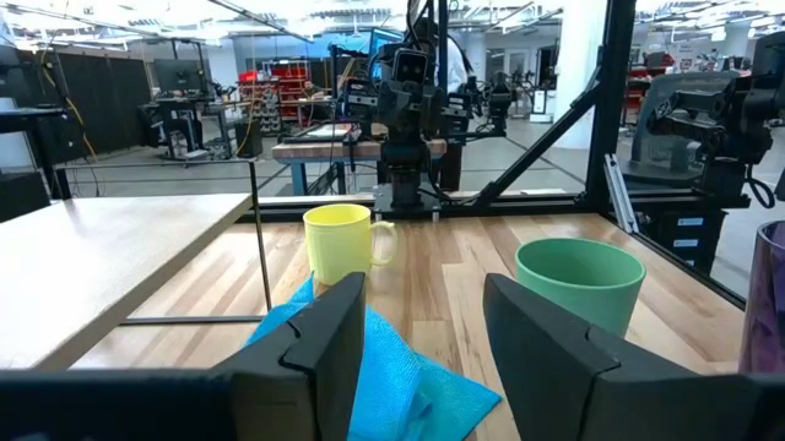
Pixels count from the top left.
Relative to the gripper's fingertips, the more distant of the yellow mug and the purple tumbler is the yellow mug.
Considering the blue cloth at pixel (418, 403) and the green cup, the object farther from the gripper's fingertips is the green cup.
